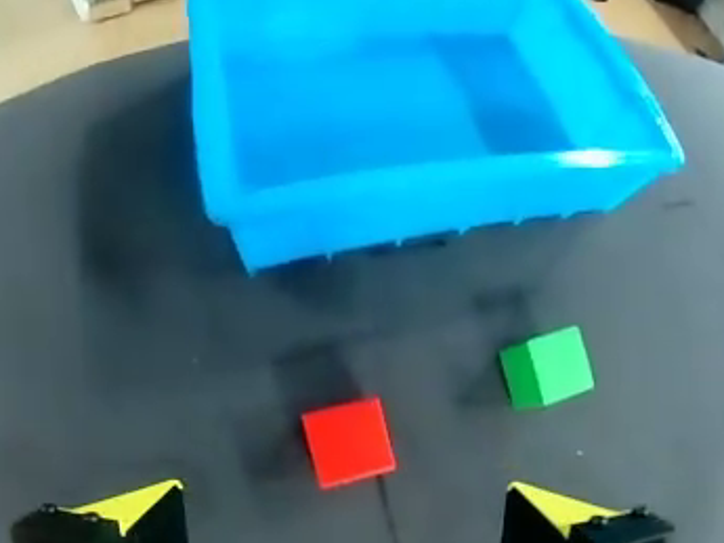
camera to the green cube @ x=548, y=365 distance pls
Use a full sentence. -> From the lens, the green cube @ x=548, y=365 is about 174 mm away.
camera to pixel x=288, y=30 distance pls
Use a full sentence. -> From the lens, pixel x=288, y=30 is about 240 mm away.
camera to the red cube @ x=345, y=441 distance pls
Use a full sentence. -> From the lens, the red cube @ x=345, y=441 is about 156 mm away.
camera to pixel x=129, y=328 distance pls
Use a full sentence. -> From the lens, pixel x=129, y=328 is about 187 mm away.
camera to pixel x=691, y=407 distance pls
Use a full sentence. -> From the lens, pixel x=691, y=407 is about 207 mm away.
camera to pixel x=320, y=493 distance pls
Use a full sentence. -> From the lens, pixel x=320, y=493 is about 170 mm away.
